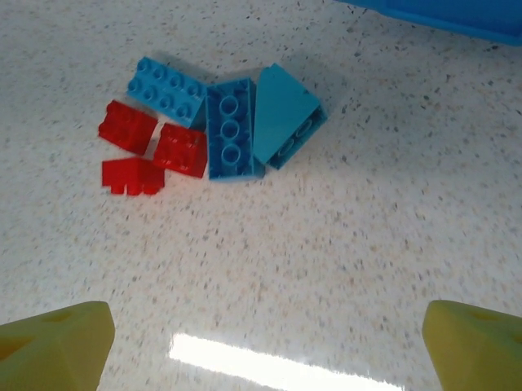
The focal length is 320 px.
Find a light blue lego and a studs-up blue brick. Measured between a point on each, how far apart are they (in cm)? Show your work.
Light blue lego: at (231, 99), depth ~ 20.8 cm
Studs-up blue brick: at (165, 90), depth ~ 22.6 cm
Difference in the image plane ~ 5.0 cm
Depth difference = 22.6 - 20.8 = 1.8 cm
Distance = sqrt(difference in the image plane**2 + depth difference**2) = sqrt(5.0**2 + 1.8**2) = 5.3 cm
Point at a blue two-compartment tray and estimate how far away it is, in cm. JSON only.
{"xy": [488, 19], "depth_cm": 14.9}
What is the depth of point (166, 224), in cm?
24.2
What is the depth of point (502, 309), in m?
0.171
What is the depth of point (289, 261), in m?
0.210
